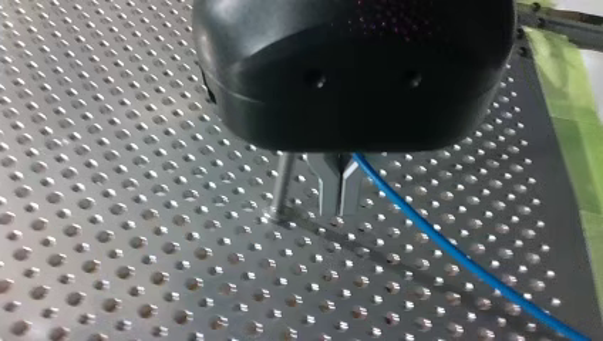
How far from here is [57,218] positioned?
0.878ft

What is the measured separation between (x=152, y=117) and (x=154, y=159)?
0.133 feet

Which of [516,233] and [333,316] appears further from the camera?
[516,233]

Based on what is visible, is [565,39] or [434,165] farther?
[565,39]

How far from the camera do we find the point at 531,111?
39.0 centimetres

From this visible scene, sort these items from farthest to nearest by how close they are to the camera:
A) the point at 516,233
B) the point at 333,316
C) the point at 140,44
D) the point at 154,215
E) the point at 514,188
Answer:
the point at 140,44, the point at 514,188, the point at 516,233, the point at 154,215, the point at 333,316

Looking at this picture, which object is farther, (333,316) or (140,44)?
(140,44)

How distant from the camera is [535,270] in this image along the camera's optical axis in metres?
0.296

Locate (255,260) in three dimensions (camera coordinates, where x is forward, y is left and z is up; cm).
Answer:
(27.1, 3.2, -4.8)

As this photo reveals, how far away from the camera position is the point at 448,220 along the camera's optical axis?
1.032 feet

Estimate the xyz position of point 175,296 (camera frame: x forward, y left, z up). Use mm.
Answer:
(253, 76, -66)

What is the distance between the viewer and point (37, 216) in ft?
0.875

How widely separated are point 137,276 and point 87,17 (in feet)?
0.820

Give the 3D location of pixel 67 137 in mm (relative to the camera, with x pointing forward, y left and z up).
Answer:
(303, 167, 33)

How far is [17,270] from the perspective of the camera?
24.6 centimetres

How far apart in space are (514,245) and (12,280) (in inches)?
12.56

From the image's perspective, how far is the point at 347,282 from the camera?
271 millimetres

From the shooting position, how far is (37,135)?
0.984 ft

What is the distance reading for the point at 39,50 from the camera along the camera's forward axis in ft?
1.139

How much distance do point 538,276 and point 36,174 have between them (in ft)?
1.118

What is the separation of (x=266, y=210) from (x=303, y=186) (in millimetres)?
34

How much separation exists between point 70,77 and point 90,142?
0.069 meters

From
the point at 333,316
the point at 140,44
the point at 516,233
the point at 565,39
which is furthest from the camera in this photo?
the point at 565,39
